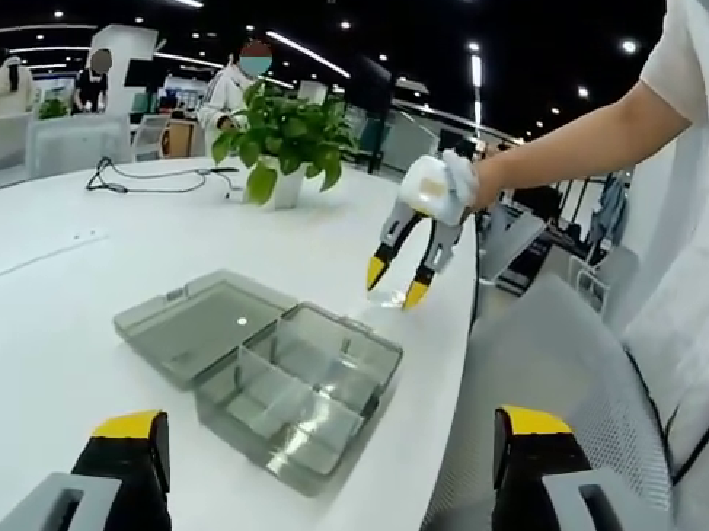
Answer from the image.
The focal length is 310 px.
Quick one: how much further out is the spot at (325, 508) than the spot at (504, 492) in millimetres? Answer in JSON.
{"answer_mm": 97}
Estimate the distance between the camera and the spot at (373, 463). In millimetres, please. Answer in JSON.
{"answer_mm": 210}
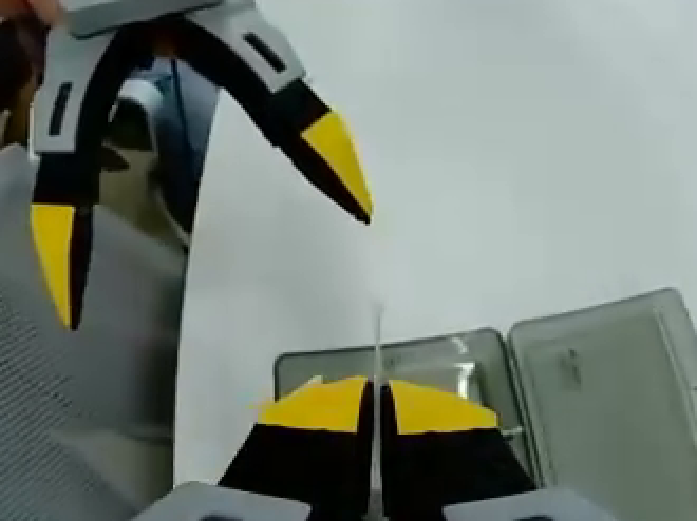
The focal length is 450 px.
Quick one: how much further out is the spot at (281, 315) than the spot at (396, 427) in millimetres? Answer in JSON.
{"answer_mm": 195}
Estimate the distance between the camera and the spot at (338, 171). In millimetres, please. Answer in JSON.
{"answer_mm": 185}
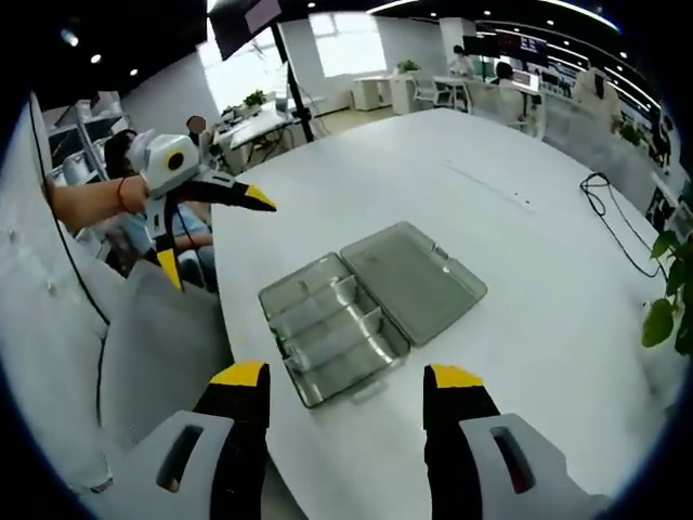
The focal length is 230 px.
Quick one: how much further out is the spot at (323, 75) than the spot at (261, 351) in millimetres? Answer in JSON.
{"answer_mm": 3271}
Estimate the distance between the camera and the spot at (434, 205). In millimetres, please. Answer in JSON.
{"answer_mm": 395}
